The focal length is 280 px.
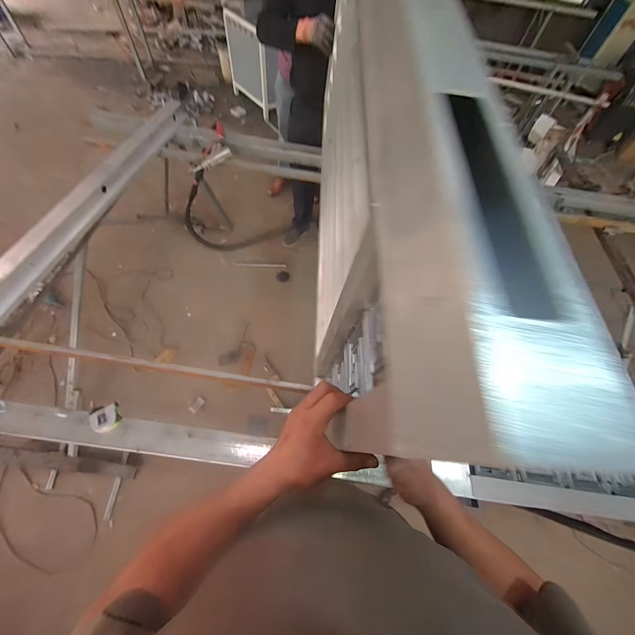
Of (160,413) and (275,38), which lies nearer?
(275,38)

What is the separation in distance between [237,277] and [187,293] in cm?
35.9

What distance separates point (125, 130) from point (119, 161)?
1.825 feet

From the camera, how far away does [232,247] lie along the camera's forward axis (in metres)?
2.177

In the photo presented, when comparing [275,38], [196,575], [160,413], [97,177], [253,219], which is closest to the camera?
[196,575]

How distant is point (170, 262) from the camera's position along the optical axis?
2.124m

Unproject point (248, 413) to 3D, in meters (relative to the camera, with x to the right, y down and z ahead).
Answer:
(-0.395, 0.548, 1.565)

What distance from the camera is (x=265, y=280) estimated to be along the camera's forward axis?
207.4 centimetres

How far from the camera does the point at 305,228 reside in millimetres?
2082

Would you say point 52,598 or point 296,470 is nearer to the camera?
point 296,470

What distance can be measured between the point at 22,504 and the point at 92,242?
1627mm

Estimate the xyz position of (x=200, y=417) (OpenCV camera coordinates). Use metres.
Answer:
(-0.655, 0.557, 1.540)

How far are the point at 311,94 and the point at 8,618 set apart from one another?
264.1 cm

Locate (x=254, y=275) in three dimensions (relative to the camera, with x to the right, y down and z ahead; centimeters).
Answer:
(-48.1, -31.6, 208.7)

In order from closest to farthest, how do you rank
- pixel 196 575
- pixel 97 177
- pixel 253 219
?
pixel 196 575, pixel 97 177, pixel 253 219

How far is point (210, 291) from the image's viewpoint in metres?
1.975

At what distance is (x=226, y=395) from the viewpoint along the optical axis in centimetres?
158.1

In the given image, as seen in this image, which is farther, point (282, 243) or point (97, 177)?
point (282, 243)

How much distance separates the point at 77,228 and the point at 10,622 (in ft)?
5.277

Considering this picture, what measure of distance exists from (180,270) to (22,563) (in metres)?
1.711

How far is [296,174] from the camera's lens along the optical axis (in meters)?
1.653

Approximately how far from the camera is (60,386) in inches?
62.12

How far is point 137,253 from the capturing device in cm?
215.5
